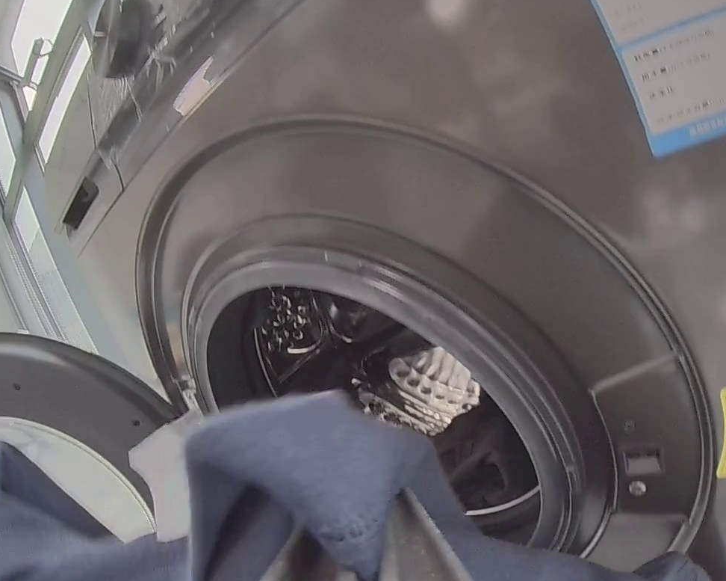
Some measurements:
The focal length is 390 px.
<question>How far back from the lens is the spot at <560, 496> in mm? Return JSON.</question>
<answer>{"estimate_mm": 185}</answer>
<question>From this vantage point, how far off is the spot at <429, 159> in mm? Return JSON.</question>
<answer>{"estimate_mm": 149}</answer>
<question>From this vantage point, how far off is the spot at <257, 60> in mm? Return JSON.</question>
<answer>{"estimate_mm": 162}</answer>
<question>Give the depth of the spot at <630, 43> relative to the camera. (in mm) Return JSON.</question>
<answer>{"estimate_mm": 93}</answer>
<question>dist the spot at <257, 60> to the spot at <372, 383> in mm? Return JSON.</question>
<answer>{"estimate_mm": 539}</answer>
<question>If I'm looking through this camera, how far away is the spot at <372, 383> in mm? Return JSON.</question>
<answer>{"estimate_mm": 628}</answer>
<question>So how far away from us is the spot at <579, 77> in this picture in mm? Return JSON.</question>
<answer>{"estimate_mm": 106}</answer>
